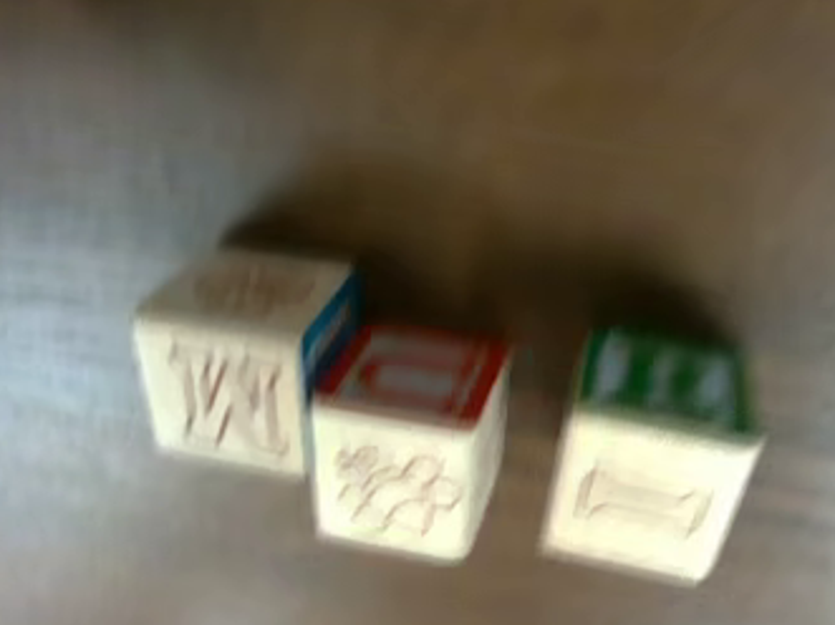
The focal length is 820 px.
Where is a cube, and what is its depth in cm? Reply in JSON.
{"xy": [662, 429], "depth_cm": 12.7}
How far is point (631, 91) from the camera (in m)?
0.13
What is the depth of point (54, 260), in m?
0.17
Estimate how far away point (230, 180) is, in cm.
15.1
